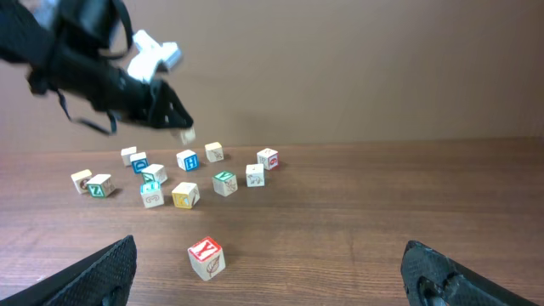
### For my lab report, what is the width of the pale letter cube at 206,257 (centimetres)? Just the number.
3.9

